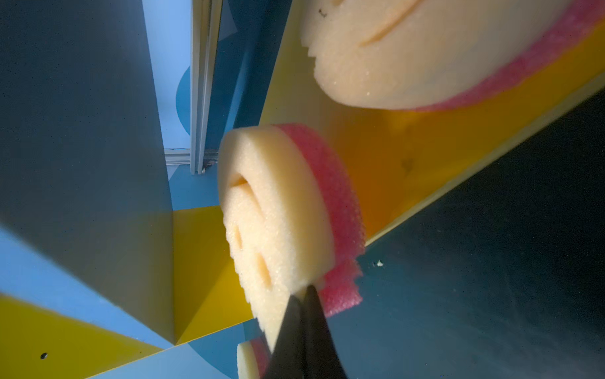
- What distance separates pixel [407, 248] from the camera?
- Its depth is about 0.129 meters.
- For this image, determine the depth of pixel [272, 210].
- 0.086 meters or so.
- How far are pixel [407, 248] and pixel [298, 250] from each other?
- Somewhere around 0.077 meters.
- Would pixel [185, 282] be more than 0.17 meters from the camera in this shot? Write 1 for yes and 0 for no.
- 1
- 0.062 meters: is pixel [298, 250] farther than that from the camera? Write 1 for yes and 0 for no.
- 1
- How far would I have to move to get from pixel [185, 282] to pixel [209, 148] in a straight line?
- I'd say 0.368 meters.
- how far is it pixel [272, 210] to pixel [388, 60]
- Approximately 0.062 meters.
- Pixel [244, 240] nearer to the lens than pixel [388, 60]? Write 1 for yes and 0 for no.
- 0
